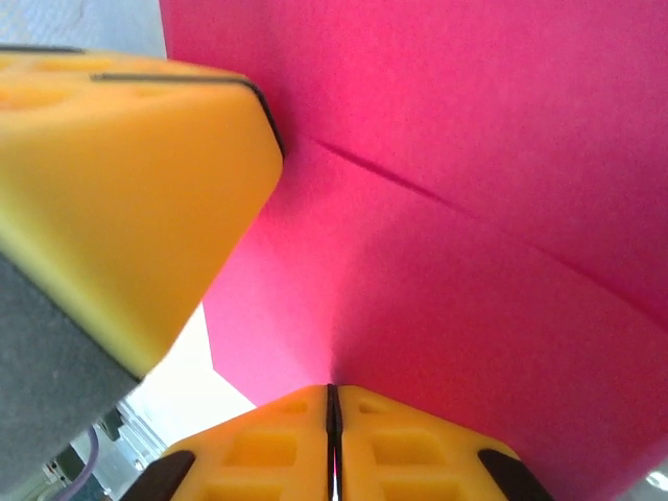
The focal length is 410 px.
**Question:** Note to self: check how much farther pixel x=394, y=394 is from the camera than pixel x=49, y=346.
(A) 0.3 inches (B) 1.2 inches (C) 0.6 inches (D) 2.1 inches
**Answer:** B

**Question:** Say whether pixel x=328, y=292 sits closer to the lens than pixel x=218, y=315 does.
(A) Yes (B) No
**Answer:** A

**Question:** Figure out the depth difference between pixel x=46, y=30 and the closer pixel x=265, y=115
(A) 0.8 inches (B) 1.7 inches
**Answer:** B

**Question:** What depth does the camera see pixel x=401, y=332 at?
(A) 2.6 inches (B) 5.6 inches
**Answer:** A

